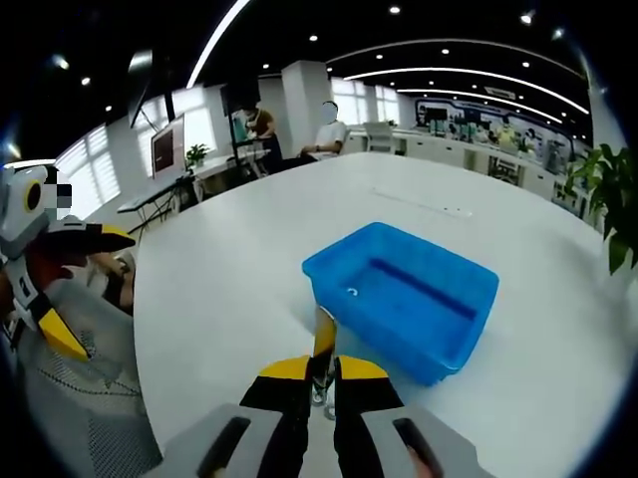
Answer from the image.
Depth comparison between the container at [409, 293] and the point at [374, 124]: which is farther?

The point at [374, 124]

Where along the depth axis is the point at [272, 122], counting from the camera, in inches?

79.9 in

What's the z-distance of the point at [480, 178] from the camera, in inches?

23.8 in

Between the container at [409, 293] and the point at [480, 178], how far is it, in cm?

71.9 cm

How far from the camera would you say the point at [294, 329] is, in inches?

8.1 in

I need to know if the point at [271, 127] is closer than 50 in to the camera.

No

